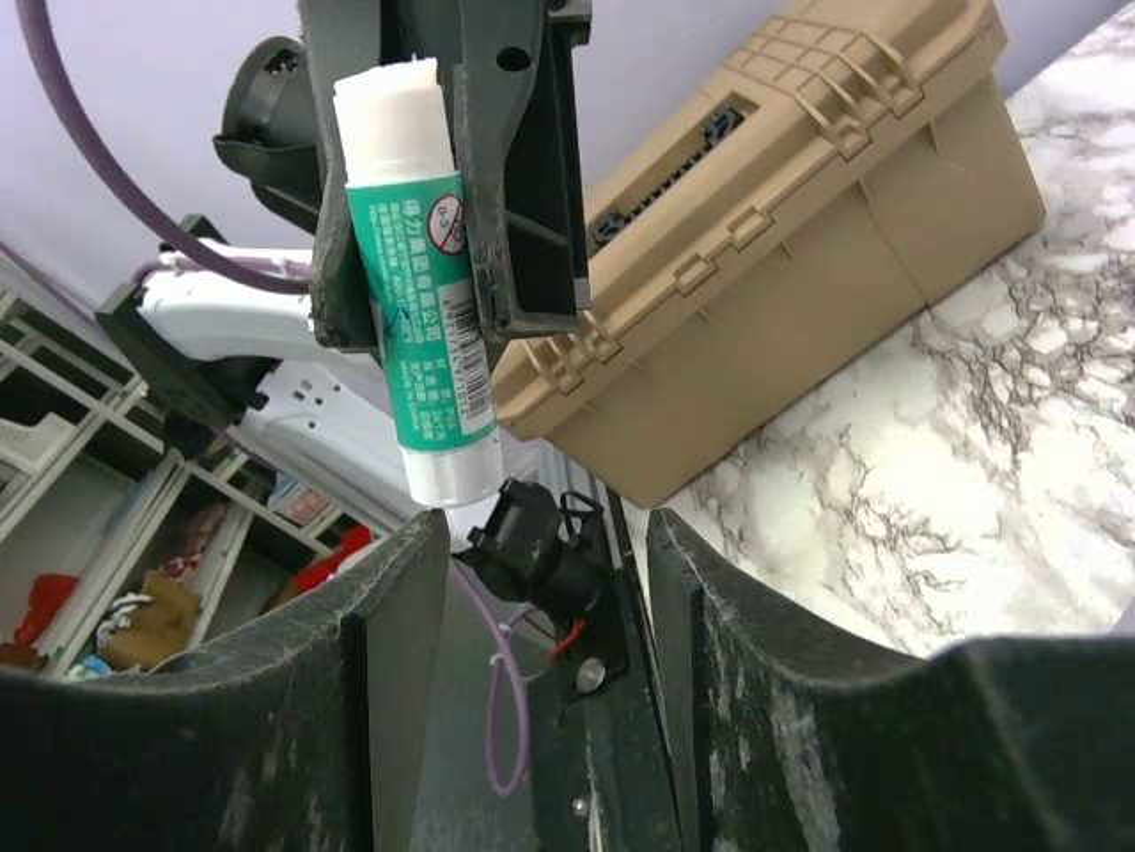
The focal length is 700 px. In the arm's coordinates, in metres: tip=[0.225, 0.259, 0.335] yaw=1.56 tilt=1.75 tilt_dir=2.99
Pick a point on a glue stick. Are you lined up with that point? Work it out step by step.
Glue stick: pixel (403, 181)
Going straight down, the gripper lands: below the picture
Gap right in the picture ~ 0.031 m
Gap up in the picture ~ 0.003 m
Picture right, in the arm's axes = (cos(yaw), sin(yaw)) = (cos(1.56), sin(1.56)) = (0.011, 1.000)
Picture up, in the arm's axes = (-sin(yaw), cos(yaw)) = (-1.000, 0.011)
Move = gap right * picture right + gap up * picture up = 0.031 * (0.011, 1.000) + 0.003 * (-1.000, 0.011) = (-0.003, 0.031) m
Target = tip + move = (0.225, 0.259) + (-0.003, 0.031) = (0.222, 0.290) m
Distance to move = sqrt((-0.003)**2 + 0.031**2) = 0.031 m
Lined up (within 0.02 m)? 0.031 >= 0.02, so no
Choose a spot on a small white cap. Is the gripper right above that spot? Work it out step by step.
Small white cap: pixel (392, 105)
Going straight down, the gripper lands: below the picture
Gap right in the picture ~ 0.036 m
Gap up in the picture ~ 0.007 m
Picture right, in the arm's axes = (cos(yaw), sin(yaw)) = (cos(1.56), sin(1.56)) = (0.011, 1.000)
Picture up, in the arm's axes = (-sin(yaw), cos(yaw)) = (-1.000, 0.011)
Move = gap right * picture right + gap up * picture up = 0.036 * (0.011, 1.000) + 0.007 * (-1.000, 0.011) = (-0.007, 0.036) m
Target = tip + move = (0.225, 0.259) + (-0.007, 0.036) = (0.218, 0.295) m
Distance to move = sqrt((-0.007)**2 + 0.036**2) = 0.037 m
Lined up (within 0.02 m)? 0.037 >= 0.02, so no
